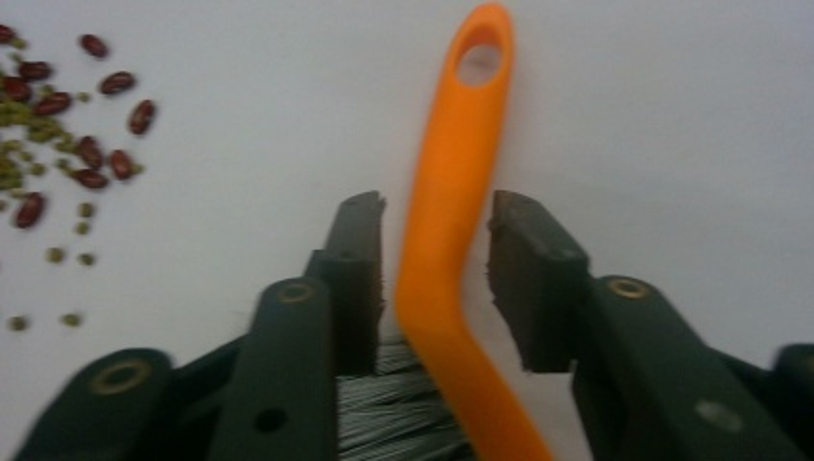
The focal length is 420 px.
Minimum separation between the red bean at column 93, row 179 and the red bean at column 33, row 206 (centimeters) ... 1.4
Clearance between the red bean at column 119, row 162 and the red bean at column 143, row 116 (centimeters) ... 0.9
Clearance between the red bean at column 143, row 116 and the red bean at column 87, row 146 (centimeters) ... 1.4
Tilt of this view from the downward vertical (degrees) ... 18
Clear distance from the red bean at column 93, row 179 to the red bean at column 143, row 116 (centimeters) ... 2.0
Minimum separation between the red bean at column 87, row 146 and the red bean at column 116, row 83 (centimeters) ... 2.0
